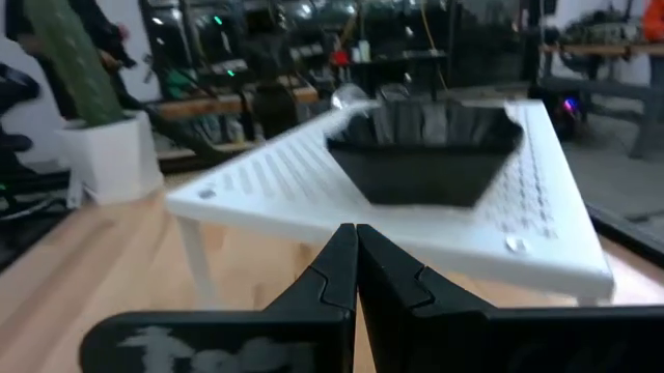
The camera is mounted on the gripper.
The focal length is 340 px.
Query: From this vantage point, how far off is the spot at pixel (639, 168)?
A) 9 feet
B) 18 feet
C) 37 feet
Result: A) 9 feet
Query: dist the spot at pixel (272, 65) to the spot at pixel (231, 192)?
A) 1 foot
B) 2 feet
Result: A) 1 foot
Query: Work out whether the spot at pixel (231, 192) or the spot at pixel (426, 35) is the more distant one.
A) the spot at pixel (231, 192)
B) the spot at pixel (426, 35)
Result: B) the spot at pixel (426, 35)
Query: Report the depth value at the spot at pixel (364, 23).
A) 22 feet
B) 13 feet
Result: B) 13 feet
Query: How far does the camera sit from the spot at pixel (655, 274)? A rough figure will do.
Result: 1 foot
Query: Say whether the spot at pixel (603, 25) is located less than 18 feet from the camera that shot this.
A) No
B) Yes
Result: B) Yes
Query: Is the spot at pixel (272, 65) out past 1 foot from the camera?
A) Yes
B) No
Result: A) Yes
